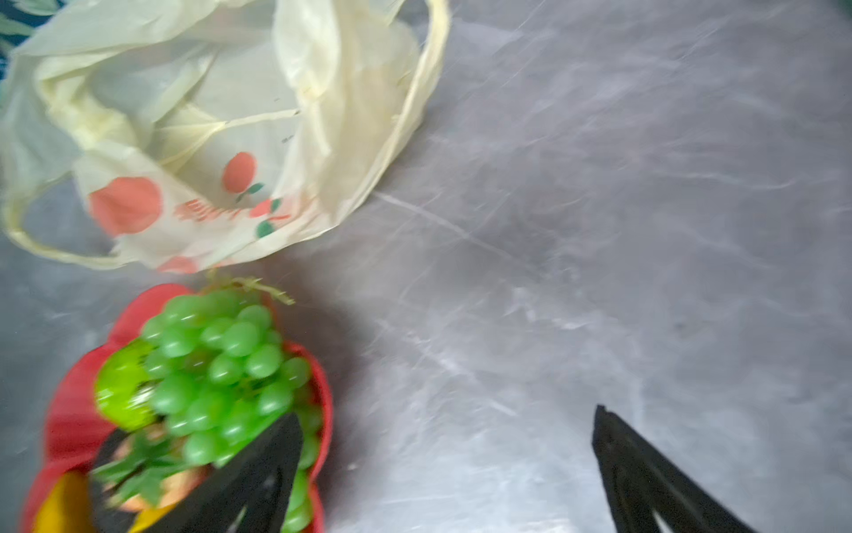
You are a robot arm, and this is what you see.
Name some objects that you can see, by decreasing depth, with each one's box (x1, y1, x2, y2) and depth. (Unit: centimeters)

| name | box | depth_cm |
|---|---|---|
| green fruit | [94, 339, 156, 431] | 20.7 |
| green fruit | [237, 305, 272, 331] | 19.4 |
| green fruit | [281, 357, 312, 389] | 19.4 |
| green fruit | [141, 315, 166, 345] | 18.7 |
| green fruit | [162, 295, 207, 329] | 18.5 |
| green fruit | [143, 350, 179, 380] | 18.4 |
| green fruit | [246, 344, 283, 379] | 18.2 |
| green fruit | [221, 322, 260, 357] | 17.9 |
| green grape bunch | [102, 287, 323, 533] | 17.8 |
| green fruit | [208, 353, 243, 385] | 17.7 |
| green fruit | [160, 326, 200, 358] | 17.7 |
| green fruit | [165, 413, 193, 437] | 17.2 |
| green fruit | [150, 372, 198, 414] | 17.2 |
| green fruit | [183, 431, 226, 465] | 17.0 |

